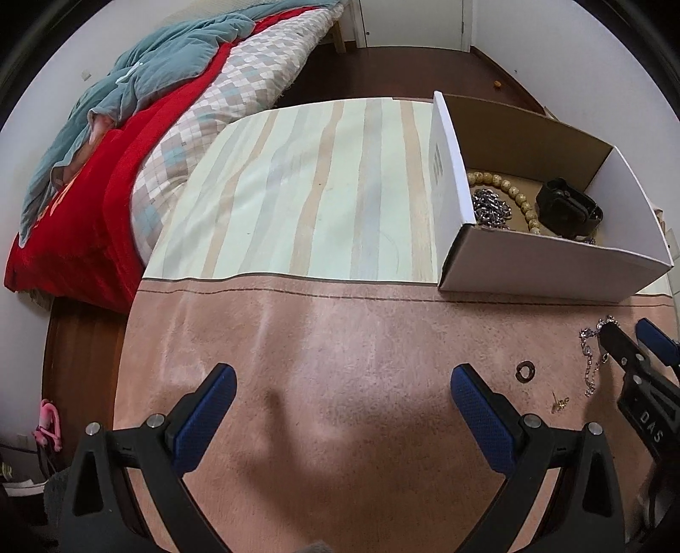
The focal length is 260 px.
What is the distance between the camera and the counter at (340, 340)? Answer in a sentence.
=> The distance between the camera and the counter at (340, 340) comes out to 6.0 in.
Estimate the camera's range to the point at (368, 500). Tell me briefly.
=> The point at (368, 500) is at a depth of 4.5 in.
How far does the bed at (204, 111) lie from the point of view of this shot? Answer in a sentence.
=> The distance between the lens and the bed at (204, 111) is 11.0 in.
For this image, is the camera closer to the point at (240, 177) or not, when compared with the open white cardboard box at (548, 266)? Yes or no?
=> no
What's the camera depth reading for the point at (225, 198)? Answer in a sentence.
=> The distance from the camera to the point at (225, 198) is 8.4 in.
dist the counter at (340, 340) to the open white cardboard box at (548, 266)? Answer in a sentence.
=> Measured in 3D, the distance from the counter at (340, 340) to the open white cardboard box at (548, 266) is 4.9 in.
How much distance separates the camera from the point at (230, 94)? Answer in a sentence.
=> The point at (230, 94) has a depth from the camera of 12.3 in.
